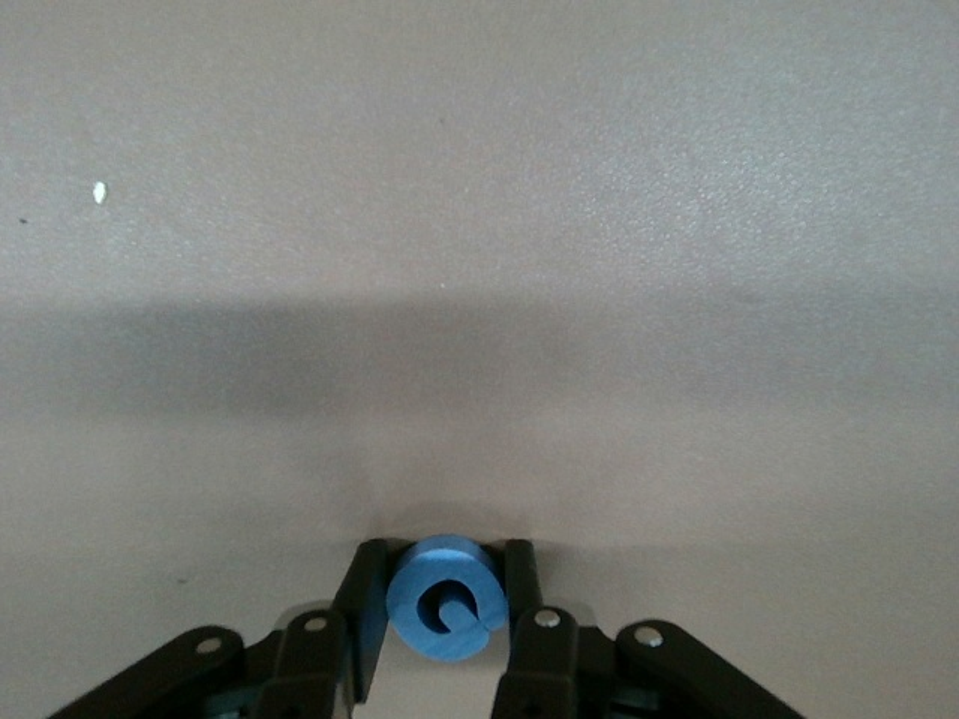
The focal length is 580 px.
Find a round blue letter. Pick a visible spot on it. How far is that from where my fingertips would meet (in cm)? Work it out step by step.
Where the fingertips would meet: pixel (444, 572), depth ≈ 16.4 cm
Round blue letter: pixel (444, 599), depth ≈ 14.9 cm
Forward = object depth - fingertip depth = 14.9 - 16.4 = -1.5 cm
Right of the fingertips ≈ 0.1 cm
Down from the fingertips ≈ 0.2 cm
Straight-line distance = sqrt(forward^2 + right^2 + down^2) = sqrt((-1.5)^2 + 0.1^2 + 0.2^2) = 1.5 cm
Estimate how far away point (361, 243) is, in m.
0.144
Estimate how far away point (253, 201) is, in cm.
14.4
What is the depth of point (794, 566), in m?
0.153
